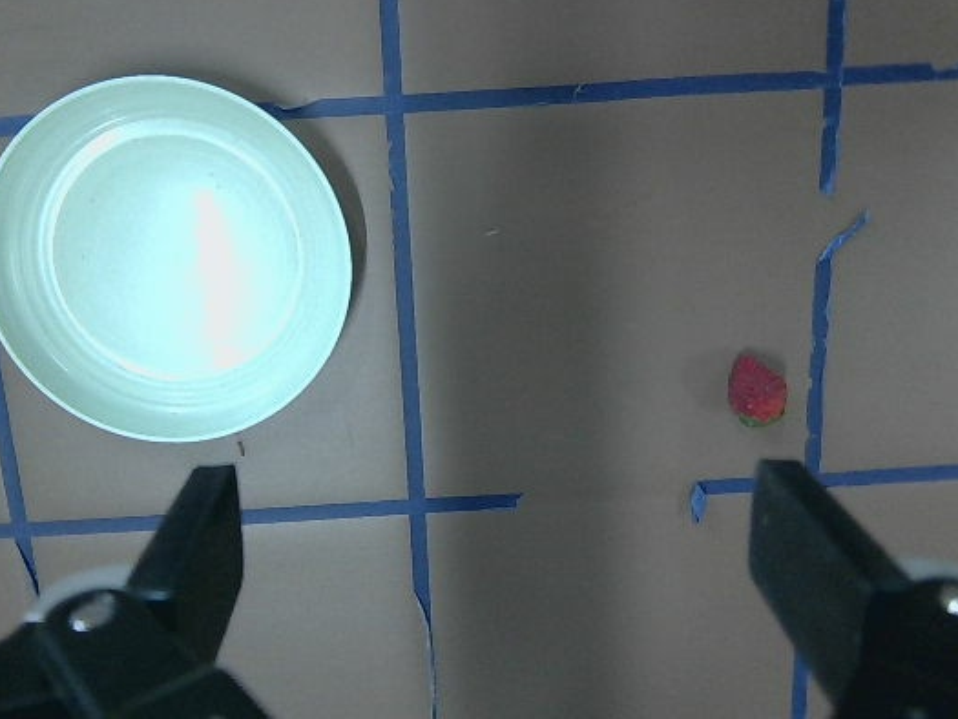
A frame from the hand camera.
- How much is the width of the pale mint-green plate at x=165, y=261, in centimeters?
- 19.6 centimeters wide.
